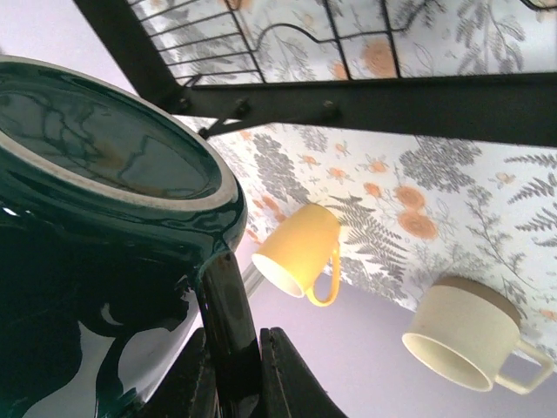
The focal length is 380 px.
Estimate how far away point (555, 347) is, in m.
0.380
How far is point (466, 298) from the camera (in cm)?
37.6
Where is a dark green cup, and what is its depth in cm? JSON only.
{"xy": [35, 244], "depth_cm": 6.8}
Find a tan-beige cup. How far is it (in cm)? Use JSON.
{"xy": [470, 336], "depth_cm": 35.6}
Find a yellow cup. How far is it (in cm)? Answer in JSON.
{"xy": [299, 256], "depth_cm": 44.7}
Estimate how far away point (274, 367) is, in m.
0.068
